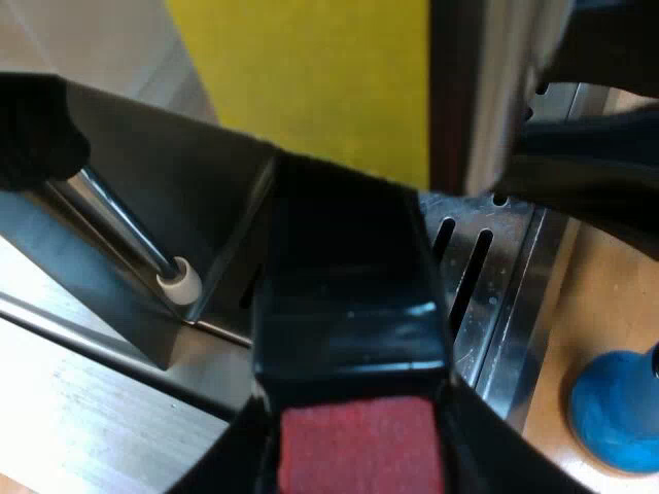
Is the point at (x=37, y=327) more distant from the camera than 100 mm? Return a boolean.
true
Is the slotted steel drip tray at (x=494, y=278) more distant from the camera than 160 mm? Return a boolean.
true
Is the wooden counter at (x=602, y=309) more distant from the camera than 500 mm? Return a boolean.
false
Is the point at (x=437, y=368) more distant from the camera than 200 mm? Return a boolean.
false
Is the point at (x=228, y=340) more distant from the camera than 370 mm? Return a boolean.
false
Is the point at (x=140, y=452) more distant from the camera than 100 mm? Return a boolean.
true
